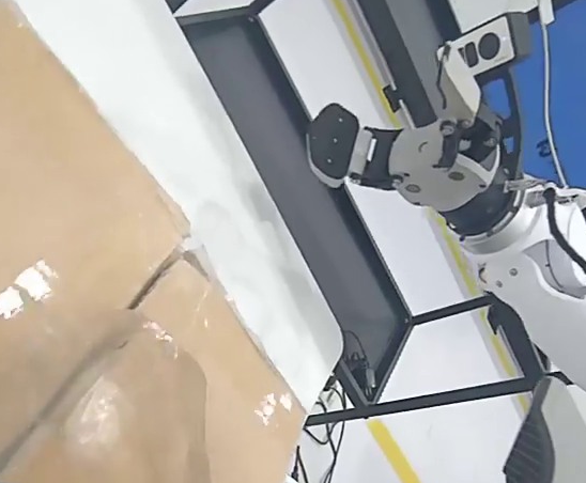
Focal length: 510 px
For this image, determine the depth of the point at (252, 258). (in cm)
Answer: About 56.1 centimetres.
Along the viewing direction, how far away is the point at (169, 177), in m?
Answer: Roughly 0.497 metres from the viewpoint.
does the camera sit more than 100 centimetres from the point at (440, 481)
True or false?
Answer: True.
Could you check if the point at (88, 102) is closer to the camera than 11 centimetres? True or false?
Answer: False.
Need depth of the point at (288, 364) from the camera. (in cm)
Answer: Close to 54.8 centimetres.
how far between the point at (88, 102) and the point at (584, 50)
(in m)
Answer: 2.855 metres
